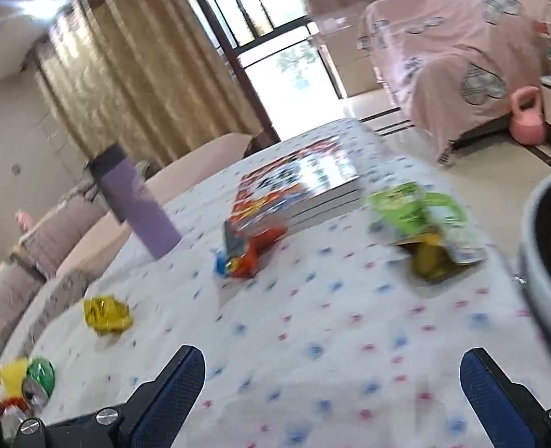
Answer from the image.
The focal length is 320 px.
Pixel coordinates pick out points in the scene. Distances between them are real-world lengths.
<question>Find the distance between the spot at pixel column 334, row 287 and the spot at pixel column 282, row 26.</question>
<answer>About 3.76m.</answer>
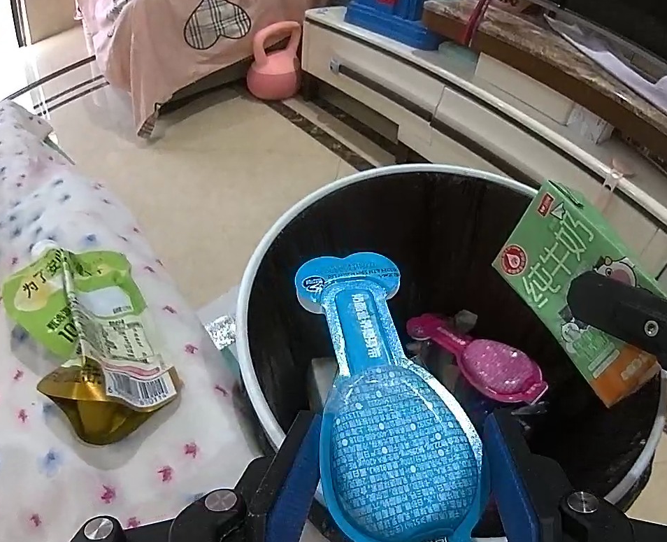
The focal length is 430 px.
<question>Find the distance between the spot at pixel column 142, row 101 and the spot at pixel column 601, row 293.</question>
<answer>About 1.29m.</answer>
